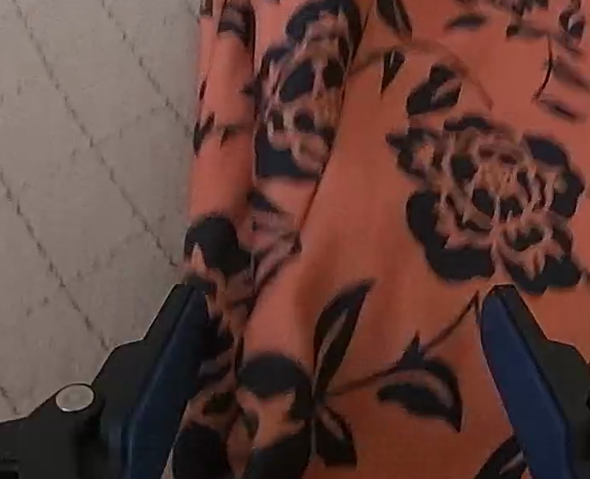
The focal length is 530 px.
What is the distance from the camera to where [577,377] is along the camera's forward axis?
8.1cm

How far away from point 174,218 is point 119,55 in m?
0.073

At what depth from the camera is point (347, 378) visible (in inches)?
5.07

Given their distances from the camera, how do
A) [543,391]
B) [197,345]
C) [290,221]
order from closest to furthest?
1. [543,391]
2. [197,345]
3. [290,221]

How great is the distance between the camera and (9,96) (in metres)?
0.169

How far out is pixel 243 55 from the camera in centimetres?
16.8

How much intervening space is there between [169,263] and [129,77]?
0.076 meters

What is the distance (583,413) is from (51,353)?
0.133 meters

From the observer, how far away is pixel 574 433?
71 millimetres

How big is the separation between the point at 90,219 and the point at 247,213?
54 mm

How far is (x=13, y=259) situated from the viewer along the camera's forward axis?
0.147 meters

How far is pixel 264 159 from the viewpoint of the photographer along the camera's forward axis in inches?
5.89

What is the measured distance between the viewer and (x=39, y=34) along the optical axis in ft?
0.600

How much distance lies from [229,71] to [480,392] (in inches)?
4.88

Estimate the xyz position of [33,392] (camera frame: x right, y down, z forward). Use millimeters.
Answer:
(-74, 46, 133)

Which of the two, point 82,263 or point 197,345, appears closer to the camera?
point 197,345

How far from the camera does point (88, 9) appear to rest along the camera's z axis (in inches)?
7.69

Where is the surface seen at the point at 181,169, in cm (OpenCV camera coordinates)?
(-3.9, -2.3, 17.7)

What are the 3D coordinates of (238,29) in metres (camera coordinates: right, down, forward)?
(-0.021, -0.072, 0.172)

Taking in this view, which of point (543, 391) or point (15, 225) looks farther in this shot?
point (15, 225)

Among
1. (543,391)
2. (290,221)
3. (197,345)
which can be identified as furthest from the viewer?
(290,221)

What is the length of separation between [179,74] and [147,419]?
0.148 m

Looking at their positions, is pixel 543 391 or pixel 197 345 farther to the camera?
pixel 197 345
